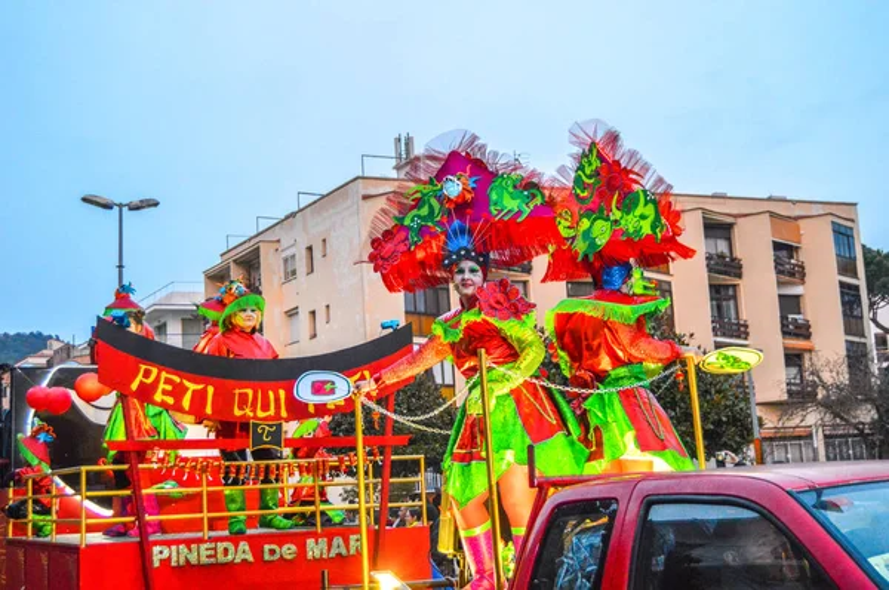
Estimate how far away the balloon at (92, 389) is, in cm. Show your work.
Endpoints: (74, 383), (110, 391)
Physical span ≈ 36.1 cm
Apparent span = √((110 - 74)² + (391 - 383)²) = 37 px
Focal length ≈ 1080 px
Distance = focal length · physical span / apparent span = 1080 · 36.1 / 37 = 1053.7 cm
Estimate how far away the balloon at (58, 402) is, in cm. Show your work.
Endpoints: (59, 386), (59, 415)
Physical span ≈ 31.2 cm
Apparent span = 415 - 386 = 29 px
Distance = focal length · physical span / apparent span = 1080 · 31.2 / 29 = 1161.9 cm
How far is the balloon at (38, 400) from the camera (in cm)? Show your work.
Endpoints: (36, 385), (36, 411)
Physical span ≈ 28.6 cm
Apparent span = 411 - 385 = 26 px
Distance = focal length · physical span / apparent span = 1080 · 28.6 / 26 = 1188.0 cm
